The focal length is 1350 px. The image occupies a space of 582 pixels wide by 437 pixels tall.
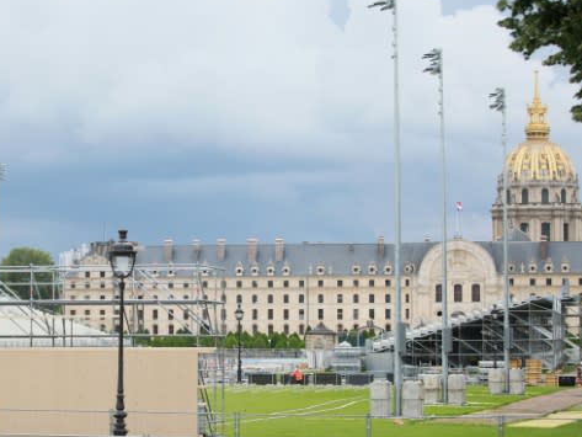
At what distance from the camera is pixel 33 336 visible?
1409 inches

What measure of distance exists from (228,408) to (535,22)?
40.7m

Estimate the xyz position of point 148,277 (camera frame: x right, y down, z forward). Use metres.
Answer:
(-4.40, 1.82, 41.59)

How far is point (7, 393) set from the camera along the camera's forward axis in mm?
33754

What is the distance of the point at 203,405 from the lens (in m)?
36.0

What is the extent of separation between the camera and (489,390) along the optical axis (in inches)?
2790

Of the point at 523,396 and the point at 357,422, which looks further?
the point at 523,396

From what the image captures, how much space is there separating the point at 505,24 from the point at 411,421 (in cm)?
2913

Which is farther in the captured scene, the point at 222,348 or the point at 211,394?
the point at 211,394

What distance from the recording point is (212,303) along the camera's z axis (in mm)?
35222

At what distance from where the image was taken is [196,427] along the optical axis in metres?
32.3

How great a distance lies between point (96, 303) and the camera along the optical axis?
36.8m

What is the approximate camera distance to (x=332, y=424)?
45822mm

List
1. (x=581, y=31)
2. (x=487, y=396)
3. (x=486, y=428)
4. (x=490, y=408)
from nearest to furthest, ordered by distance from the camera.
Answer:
(x=581, y=31) < (x=486, y=428) < (x=490, y=408) < (x=487, y=396)

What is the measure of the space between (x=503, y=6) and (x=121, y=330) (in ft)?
42.7

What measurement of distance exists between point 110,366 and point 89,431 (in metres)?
1.68

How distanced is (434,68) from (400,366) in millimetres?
20674

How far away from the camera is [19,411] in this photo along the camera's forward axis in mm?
33110

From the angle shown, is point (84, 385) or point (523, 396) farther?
point (523, 396)

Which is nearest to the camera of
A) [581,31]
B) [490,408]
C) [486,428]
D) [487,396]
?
[581,31]

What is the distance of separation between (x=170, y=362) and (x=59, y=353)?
2924 millimetres

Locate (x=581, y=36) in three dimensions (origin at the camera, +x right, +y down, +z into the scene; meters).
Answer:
(3.72, -2.34, 17.61)

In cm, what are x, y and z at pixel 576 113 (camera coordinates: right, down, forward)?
(417, -153, 2003)
